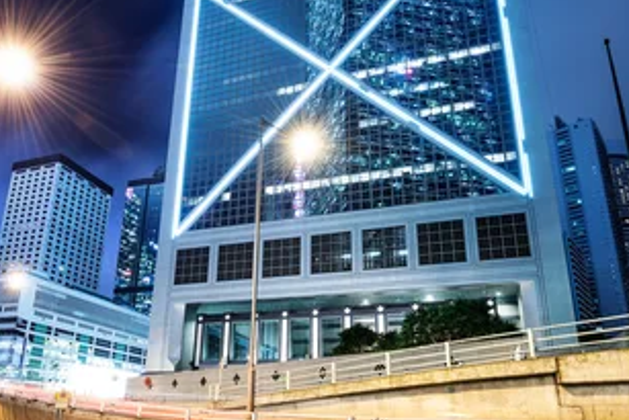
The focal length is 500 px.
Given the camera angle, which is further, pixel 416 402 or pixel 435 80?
pixel 435 80

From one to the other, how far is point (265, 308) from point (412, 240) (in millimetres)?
20099

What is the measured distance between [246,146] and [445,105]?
87.3ft

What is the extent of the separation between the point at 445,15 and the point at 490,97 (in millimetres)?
14661

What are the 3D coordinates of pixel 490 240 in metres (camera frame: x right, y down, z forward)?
(18.74, 3.61, 55.52)

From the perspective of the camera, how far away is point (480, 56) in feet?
218

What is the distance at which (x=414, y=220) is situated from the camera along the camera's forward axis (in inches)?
2324

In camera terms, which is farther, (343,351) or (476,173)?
(476,173)

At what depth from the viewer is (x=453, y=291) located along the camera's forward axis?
5583 cm

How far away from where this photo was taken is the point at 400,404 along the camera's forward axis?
775 inches

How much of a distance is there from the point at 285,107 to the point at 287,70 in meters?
6.64

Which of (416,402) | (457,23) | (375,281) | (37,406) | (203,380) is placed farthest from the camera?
(457,23)

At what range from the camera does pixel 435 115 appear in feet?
212

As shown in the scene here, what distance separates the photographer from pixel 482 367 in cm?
1773

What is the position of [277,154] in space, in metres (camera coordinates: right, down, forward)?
(-5.33, -7.25, 70.56)

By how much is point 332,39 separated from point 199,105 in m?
21.6

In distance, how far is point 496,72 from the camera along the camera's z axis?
2547 inches

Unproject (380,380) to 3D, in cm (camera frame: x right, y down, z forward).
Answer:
(270, 716, 2047)

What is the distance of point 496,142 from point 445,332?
95.7ft

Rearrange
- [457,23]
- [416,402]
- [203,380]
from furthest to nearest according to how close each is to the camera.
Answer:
[457,23] → [203,380] → [416,402]

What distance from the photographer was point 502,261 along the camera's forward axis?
54.1 metres

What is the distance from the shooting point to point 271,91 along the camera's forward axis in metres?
74.5

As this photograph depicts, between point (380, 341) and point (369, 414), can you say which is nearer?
point (369, 414)
